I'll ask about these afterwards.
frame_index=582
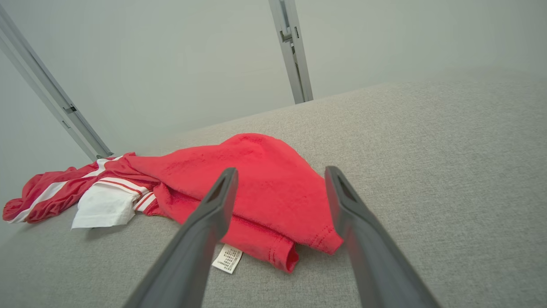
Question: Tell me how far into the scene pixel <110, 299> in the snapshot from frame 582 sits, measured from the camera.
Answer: Pixel <110, 299> in the snapshot from frame 582 sits about 9.3 inches away.

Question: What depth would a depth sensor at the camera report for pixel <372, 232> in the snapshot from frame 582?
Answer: Its depth is about 2.8 inches.

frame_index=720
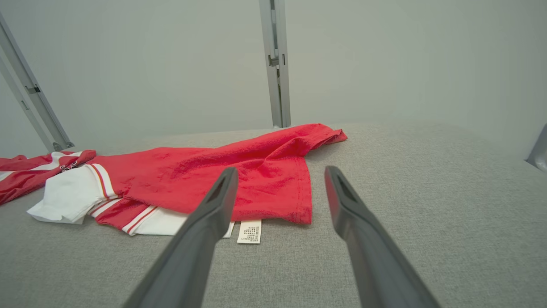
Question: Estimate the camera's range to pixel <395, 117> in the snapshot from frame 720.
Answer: 32.3 inches.

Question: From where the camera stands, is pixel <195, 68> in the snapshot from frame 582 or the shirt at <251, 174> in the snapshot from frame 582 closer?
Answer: I'd say the shirt at <251, 174> in the snapshot from frame 582.

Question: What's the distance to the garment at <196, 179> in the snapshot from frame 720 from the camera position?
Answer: Its depth is about 12.5 inches.

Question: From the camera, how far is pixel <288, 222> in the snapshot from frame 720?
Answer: It's 10.4 inches away.

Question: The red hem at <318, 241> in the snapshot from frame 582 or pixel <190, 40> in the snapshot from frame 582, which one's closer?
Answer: It's the red hem at <318, 241> in the snapshot from frame 582.

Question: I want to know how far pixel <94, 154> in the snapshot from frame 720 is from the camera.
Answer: 18.7 inches from the camera.

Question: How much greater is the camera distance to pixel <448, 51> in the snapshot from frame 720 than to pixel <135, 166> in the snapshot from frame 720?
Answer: Approximately 13.2 inches.

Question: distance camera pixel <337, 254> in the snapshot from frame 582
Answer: Depth: 7.9 inches.

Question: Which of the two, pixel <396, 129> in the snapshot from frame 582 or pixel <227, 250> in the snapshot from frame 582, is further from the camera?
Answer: It's pixel <396, 129> in the snapshot from frame 582.

